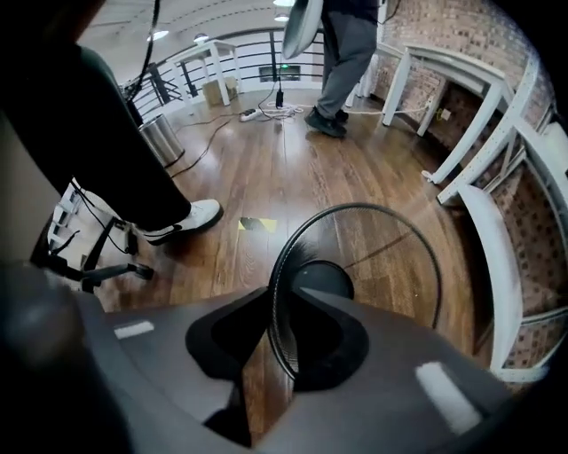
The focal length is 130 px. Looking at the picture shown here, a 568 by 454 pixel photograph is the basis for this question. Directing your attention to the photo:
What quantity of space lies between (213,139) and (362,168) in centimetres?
80.4

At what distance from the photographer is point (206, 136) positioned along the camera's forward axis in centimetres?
65.4

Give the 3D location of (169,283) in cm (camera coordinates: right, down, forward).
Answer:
(-38.5, 19.6, 34.7)

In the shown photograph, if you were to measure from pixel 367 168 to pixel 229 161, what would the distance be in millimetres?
647

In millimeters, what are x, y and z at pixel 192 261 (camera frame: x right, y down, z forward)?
(-303, 119, 380)

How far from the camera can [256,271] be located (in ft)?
1.228

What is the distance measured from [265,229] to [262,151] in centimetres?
39.3

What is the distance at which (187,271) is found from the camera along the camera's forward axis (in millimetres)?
366

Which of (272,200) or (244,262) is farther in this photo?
(272,200)

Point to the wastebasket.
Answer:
(325, 277)

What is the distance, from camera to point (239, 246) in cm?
40.3

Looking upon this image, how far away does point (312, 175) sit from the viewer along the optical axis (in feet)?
1.708

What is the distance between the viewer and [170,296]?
1.082 feet

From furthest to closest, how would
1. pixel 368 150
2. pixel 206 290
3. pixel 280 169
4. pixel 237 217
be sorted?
pixel 368 150 → pixel 280 169 → pixel 237 217 → pixel 206 290

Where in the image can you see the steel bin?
(162, 137)

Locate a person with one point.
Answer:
(342,54)

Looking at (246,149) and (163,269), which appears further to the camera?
(246,149)

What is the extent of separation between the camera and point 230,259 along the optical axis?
38.7 centimetres

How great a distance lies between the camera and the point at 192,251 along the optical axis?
1.287 feet

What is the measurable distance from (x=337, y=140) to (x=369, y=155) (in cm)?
18.9
